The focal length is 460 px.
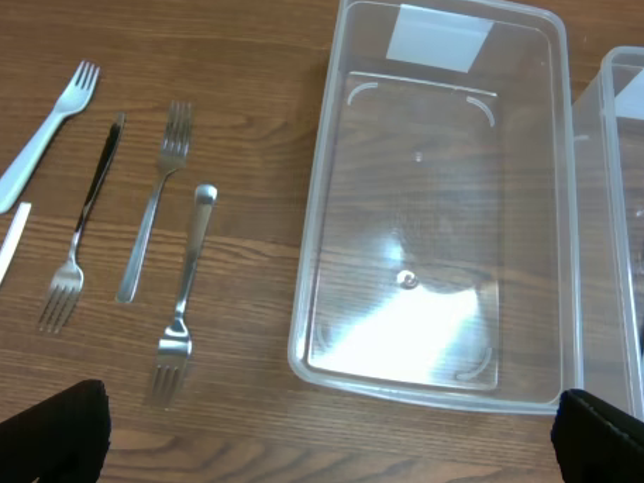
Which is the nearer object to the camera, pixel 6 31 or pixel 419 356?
pixel 419 356

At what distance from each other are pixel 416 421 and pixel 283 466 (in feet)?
0.351

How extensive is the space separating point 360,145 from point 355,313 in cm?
15.9

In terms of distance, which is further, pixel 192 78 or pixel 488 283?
pixel 192 78

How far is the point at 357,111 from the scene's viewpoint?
443mm

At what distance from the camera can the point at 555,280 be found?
39.9 centimetres

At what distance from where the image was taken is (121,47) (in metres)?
0.452

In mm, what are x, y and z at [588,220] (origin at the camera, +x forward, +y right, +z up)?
(364, 217, 17)

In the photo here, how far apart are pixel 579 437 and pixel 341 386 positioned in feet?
0.646

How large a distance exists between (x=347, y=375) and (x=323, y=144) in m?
0.181

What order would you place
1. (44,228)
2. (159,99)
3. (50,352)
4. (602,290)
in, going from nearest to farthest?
(602,290) < (50,352) < (44,228) < (159,99)

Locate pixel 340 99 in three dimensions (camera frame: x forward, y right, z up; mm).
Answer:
(446, 18, 139)

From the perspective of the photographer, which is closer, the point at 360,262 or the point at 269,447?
the point at 269,447

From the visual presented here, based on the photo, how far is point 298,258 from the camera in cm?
39.3

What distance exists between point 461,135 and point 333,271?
0.611ft

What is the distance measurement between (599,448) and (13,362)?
0.400 metres

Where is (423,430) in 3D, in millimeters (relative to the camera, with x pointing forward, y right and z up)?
(354, 79, -147)

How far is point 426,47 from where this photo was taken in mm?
414

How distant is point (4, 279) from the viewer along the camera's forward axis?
1.226 feet

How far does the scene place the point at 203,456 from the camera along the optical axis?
13.39 inches

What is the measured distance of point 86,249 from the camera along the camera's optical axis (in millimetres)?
385

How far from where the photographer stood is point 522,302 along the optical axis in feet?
1.284

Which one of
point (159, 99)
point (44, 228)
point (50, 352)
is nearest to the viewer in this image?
point (50, 352)
